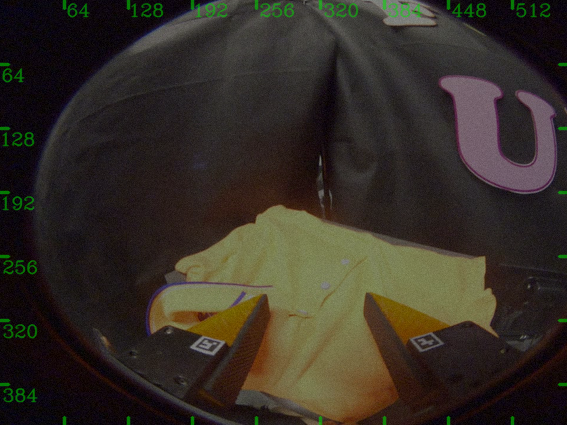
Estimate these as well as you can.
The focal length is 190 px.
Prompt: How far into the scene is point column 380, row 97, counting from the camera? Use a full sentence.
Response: From where the picture was taken, point column 380, row 97 is about 35.6cm away.

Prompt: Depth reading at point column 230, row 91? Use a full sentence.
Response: The camera sees point column 230, row 91 at a depth of 32.8cm.

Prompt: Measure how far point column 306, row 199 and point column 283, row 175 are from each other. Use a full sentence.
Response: Measured point to point, point column 306, row 199 and point column 283, row 175 are 13.5cm apart.

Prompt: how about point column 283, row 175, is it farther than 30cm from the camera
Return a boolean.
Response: True

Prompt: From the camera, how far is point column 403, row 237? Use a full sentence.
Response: From the lens, point column 403, row 237 is about 45.4cm away.

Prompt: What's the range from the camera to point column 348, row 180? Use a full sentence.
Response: Relative to the camera, point column 348, row 180 sits at a depth of 53.5cm.

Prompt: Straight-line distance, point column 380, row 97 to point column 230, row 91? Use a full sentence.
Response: Point column 230, row 91 lies at a distance from point column 380, row 97 of about 35.2cm.

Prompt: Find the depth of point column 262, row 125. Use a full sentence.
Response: The distance from the camera to point column 262, row 125 is 40.5cm.

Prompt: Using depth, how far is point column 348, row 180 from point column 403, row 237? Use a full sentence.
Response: The Euclidean distance from point column 348, row 180 to point column 403, row 237 measures 24.5cm.

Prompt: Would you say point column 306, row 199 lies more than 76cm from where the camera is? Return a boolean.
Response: False

